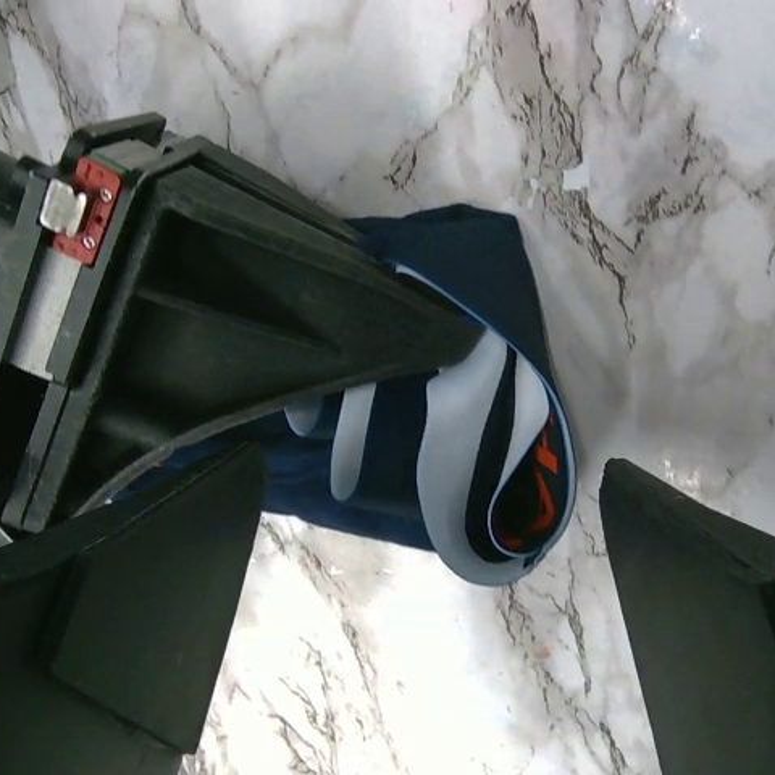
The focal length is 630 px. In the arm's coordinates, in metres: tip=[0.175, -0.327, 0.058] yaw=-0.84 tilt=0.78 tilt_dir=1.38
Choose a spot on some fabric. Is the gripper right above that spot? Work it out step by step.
Fabric: at (446, 460)
Going straight down, the gripper lands at: (450, 454)
Error right in the picture ≈ -0.001 m
Error up in the picture ≈ -0.003 m
Picture right, in the arm's axes = (cos(yaw), sin(yaw)) = (cos(-0.84), sin(-0.84)) = (0.667, -0.745)
Picture up, in the arm's axes = (-sin(yaw), cos(yaw)) = (0.745, 0.667)
Move = error right × picture right + error up × picture up = -0.001 × (0.667, -0.745) + (-0.003) × (0.745, 0.667) = (-0.003, -0.001) m
Goal = tip + move = (0.175, -0.327) + (-0.003, -0.001) = (0.172, -0.328) m
Distance to move = √((-0.003)² + (-0.001)²) = 0.003 m
Lined up (within 0.02 m)? 0.003 < 0.02, so yes
